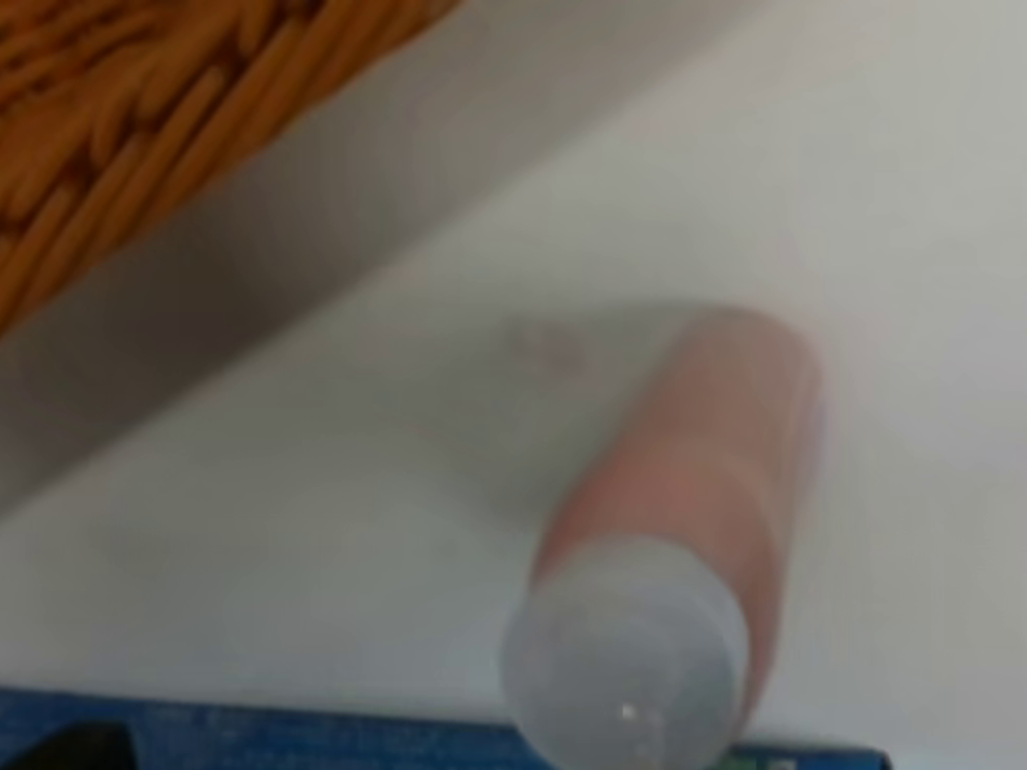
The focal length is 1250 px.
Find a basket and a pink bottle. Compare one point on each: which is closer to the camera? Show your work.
Basket: at (103, 109), depth ≈ 15.6 cm
Pink bottle: at (638, 650), depth ≈ 13.3 cm
Compare the depths: 13.3 < 15.6
Closer to the camera: pink bottle
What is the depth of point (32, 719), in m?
0.289
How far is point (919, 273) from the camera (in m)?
0.225
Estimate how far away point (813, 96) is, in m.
0.220
